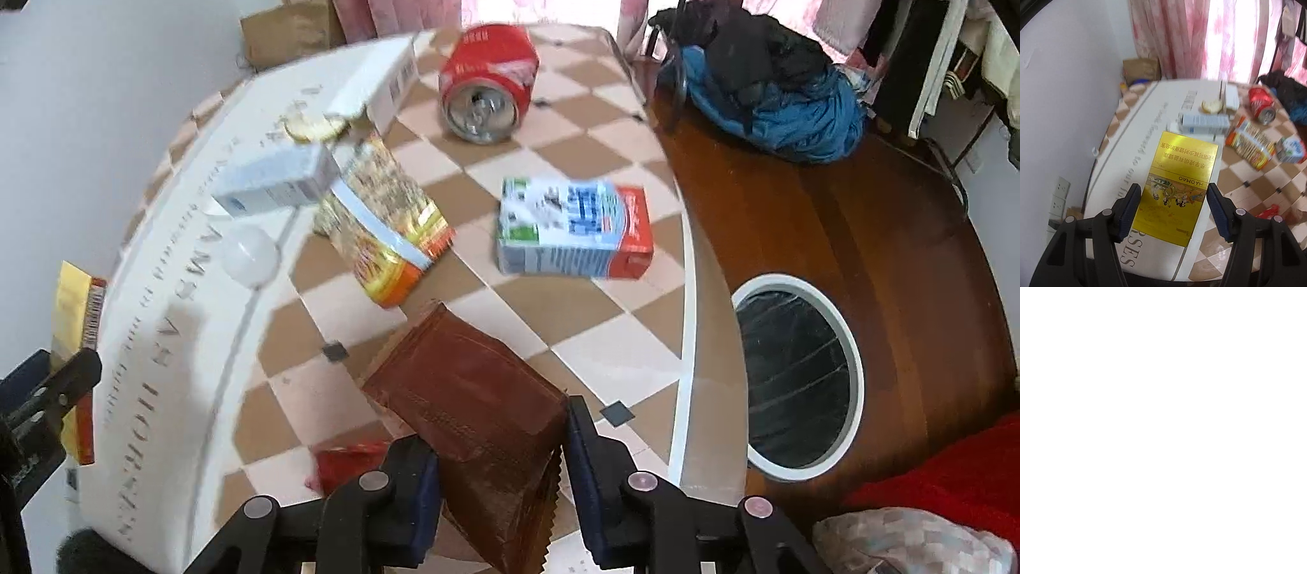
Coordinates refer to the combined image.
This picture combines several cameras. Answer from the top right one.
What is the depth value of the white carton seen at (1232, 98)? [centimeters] Around 30.7 cm.
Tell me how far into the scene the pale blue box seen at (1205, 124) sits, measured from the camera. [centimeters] Around 29.2 cm.
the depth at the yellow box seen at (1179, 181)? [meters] Around 0.108 m.
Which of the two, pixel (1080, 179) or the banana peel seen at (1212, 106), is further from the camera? Pixel (1080, 179).
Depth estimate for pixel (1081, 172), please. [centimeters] Around 63.1 cm.
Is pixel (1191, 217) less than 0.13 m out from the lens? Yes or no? Yes.
